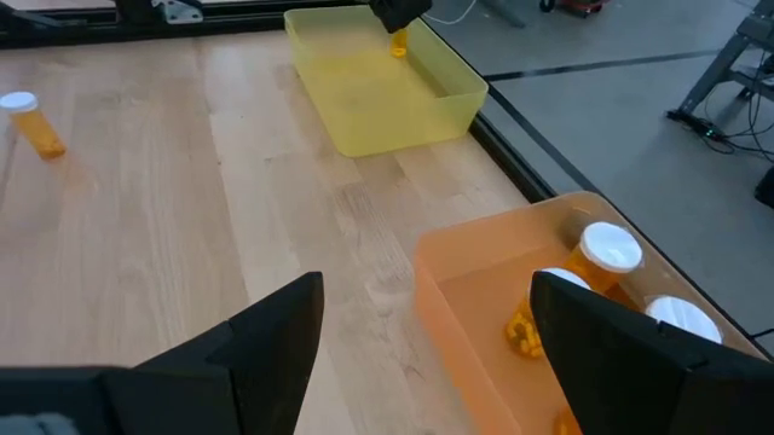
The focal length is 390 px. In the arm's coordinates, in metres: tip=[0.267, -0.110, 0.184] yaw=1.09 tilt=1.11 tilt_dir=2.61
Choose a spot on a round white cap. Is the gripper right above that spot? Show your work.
Round white cap: at (670, 309)
Where the gripper would land: below the image
Error right in the image ≈ 0.196 m
Error up in the image ≈ 0.075 m
Image right, in the arm's axes = (cos(yaw), sin(yaw)) = (cos(1.09), sin(1.09)) = (0.462, 0.887)
Image up, in the arm's axes = (-sin(yaw), cos(yaw)) = (-0.887, 0.462)
Move = error right * image right + error up * image up = 0.196 * (0.462, 0.887) + 0.075 * (-0.887, 0.462) = (0.024, 0.209) m
Goal = tip + move = (0.267, -0.110) + (0.024, 0.209) = (0.291, 0.099) m
Length of the move = sqrt(0.024^2 + 0.209^2) = 0.210 m
Lined up (within 0.02 m)? 0.210 >= 0.02, so no
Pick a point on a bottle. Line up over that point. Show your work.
Bottle: at (17, 102)
Where the gripper would land: below the image
Error right in the image ≈ -0.339 m
Error up in the image ≈ 0.259 m
Image right, in the arm's axes = (cos(yaw), sin(yaw)) = (cos(1.09), sin(1.09)) = (0.462, 0.887)
Image up, in the arm's axes = (-sin(yaw), cos(yaw)) = (-0.887, 0.462)
Move = error right * image right + error up * image up = -0.339 * (0.462, 0.887) + 0.259 * (-0.887, 0.462) = (-0.386, -0.181) m
Goal = tip + move = (0.267, -0.110) + (-0.386, -0.181) = (-0.119, -0.291) m
Length of the move = sqrt((-0.386)^2 + (-0.181)^2) = 0.426 m
Lined up to begin with (within 0.02 m)? 0.426 >= 0.02, so no
